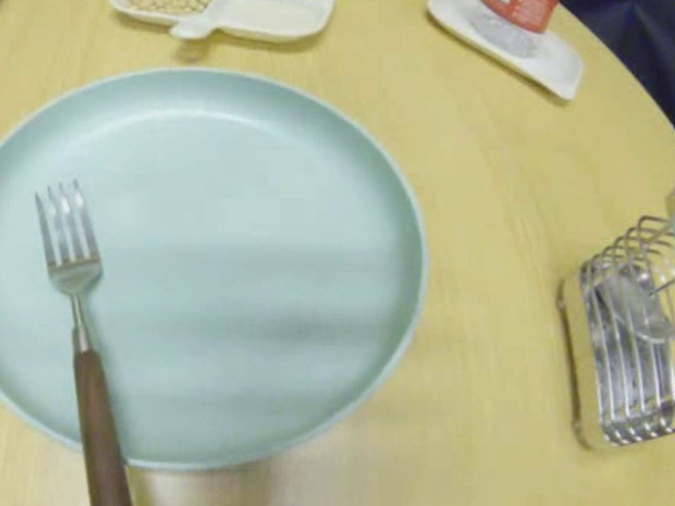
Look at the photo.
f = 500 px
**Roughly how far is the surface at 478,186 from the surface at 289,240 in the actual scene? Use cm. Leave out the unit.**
13

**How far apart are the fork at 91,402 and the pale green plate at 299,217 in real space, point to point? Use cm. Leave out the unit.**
13

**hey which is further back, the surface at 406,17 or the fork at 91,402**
surface at 406,17

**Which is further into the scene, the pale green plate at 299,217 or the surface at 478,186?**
surface at 478,186

